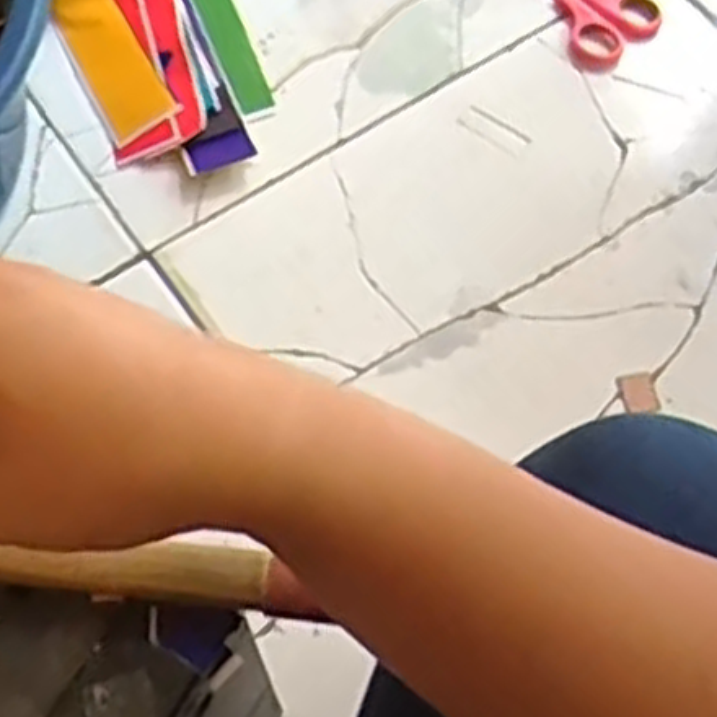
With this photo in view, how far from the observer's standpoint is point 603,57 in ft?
2.423

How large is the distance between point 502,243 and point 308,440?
44.7 cm

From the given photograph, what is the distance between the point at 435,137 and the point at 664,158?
0.472ft

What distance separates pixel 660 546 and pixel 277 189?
427 millimetres

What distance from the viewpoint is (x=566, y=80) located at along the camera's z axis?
0.734m

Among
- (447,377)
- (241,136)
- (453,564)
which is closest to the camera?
(453,564)

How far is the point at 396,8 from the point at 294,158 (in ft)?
0.474

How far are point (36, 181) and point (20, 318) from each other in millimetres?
476

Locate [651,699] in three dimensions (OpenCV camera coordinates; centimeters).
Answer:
(7.2, 8.3, 28.2)

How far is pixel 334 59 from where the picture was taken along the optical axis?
740 mm

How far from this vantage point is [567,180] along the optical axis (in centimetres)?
70.6

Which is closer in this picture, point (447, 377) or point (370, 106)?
point (447, 377)

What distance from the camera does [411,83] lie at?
0.728m

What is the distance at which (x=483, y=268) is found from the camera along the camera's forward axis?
0.666m

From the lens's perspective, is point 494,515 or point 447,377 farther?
point 447,377

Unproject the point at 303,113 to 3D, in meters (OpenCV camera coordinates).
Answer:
(-0.035, -0.156, 0.715)

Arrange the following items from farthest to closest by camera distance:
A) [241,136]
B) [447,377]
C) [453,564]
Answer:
[241,136]
[447,377]
[453,564]

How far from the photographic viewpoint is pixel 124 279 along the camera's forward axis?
2.189 feet

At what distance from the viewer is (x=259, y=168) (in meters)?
0.694

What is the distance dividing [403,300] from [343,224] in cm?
6.3

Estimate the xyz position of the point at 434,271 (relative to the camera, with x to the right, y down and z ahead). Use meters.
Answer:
(0.044, -0.051, 0.662)

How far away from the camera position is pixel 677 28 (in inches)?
29.56

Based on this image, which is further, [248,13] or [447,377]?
[248,13]
